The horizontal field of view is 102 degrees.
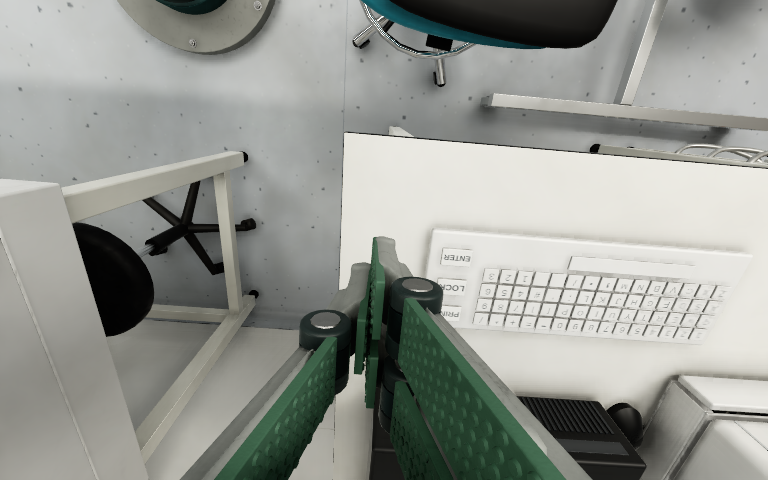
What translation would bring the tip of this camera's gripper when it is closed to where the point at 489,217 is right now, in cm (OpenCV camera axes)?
(13.1, -5.8, 19.1)

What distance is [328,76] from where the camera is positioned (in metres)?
1.112

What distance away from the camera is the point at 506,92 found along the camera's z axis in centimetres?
112.9

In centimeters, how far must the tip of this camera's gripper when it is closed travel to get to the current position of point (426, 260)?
22.0

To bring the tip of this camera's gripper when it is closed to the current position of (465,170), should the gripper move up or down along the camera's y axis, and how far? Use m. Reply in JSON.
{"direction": "up", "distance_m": 0.109}

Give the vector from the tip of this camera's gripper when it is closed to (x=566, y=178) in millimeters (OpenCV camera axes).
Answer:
(211, -101, 174)

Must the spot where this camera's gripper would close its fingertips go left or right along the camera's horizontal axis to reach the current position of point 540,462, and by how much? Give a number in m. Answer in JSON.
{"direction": "right", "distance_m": 0.033}

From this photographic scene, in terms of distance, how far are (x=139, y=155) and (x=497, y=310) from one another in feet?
4.714

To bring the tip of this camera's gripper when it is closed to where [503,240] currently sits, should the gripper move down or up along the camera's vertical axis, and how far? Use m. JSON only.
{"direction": "up", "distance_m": 0.032}

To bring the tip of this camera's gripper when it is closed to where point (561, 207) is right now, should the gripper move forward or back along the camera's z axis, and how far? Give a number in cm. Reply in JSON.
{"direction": "forward", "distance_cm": 18.6}

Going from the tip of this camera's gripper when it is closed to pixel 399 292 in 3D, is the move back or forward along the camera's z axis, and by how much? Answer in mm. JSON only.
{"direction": "back", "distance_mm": 63}

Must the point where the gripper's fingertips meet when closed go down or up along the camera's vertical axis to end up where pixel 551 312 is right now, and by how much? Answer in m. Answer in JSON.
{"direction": "down", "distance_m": 0.060}

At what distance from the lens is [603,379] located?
1.487 ft

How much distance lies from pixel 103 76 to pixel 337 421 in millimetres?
1423

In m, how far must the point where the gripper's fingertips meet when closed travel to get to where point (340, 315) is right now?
0.050

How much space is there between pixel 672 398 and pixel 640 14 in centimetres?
123.4

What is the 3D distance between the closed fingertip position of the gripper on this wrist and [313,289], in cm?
131.4

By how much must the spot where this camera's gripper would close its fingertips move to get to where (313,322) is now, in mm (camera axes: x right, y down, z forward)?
(-19, -1, -57)

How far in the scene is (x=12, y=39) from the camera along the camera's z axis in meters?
1.074

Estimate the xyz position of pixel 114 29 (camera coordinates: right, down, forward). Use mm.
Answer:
(-922, -720, 1062)
